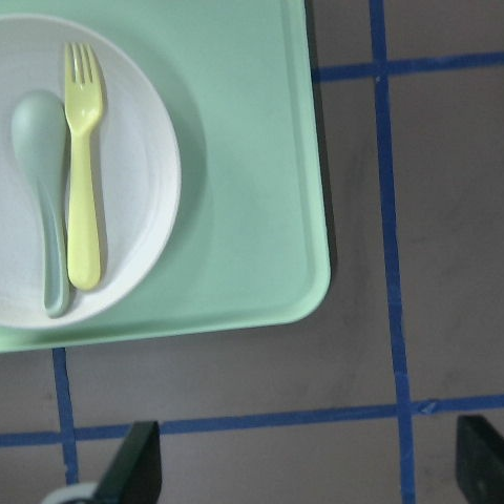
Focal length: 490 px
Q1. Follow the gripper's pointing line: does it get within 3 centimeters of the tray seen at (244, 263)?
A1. no

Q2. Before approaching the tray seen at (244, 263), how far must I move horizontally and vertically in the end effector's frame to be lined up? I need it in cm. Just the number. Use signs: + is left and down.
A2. +3.1, -3.2

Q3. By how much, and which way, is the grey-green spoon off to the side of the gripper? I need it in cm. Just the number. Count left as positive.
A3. +16.4

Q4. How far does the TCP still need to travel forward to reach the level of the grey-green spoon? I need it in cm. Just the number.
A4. 17.2

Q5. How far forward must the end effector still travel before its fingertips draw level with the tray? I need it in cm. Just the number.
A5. 18.5

